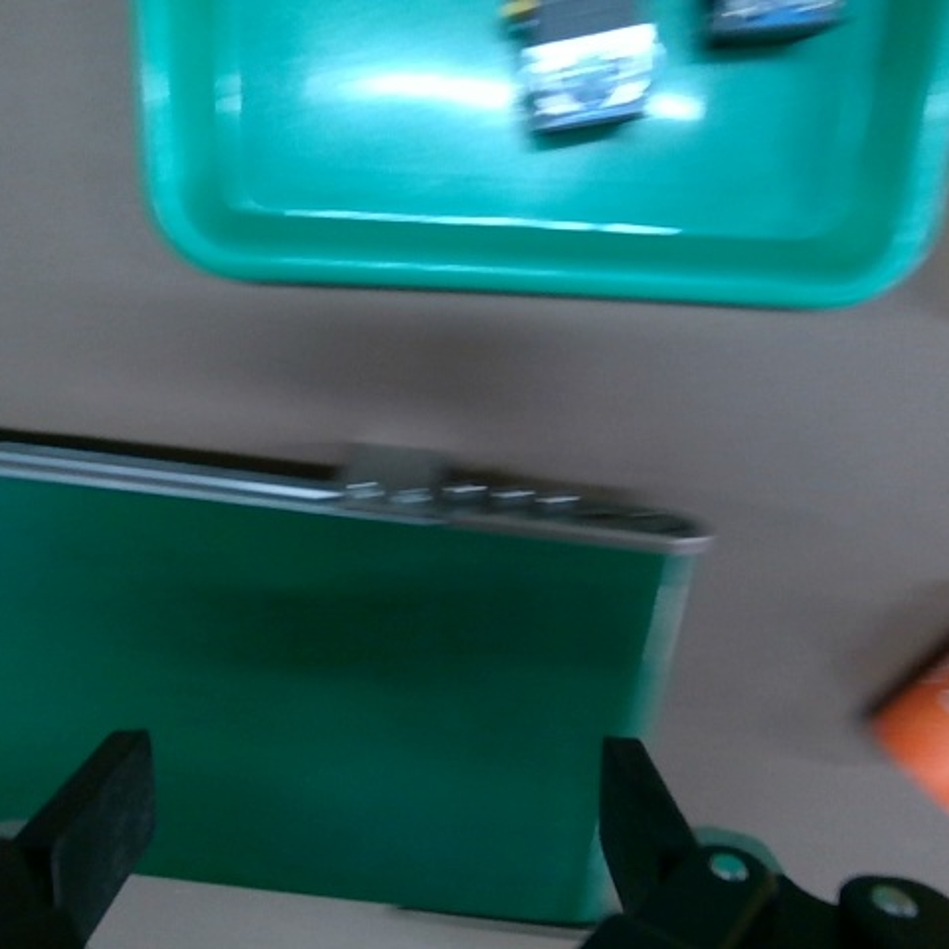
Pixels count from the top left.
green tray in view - yes
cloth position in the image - no cloth in view
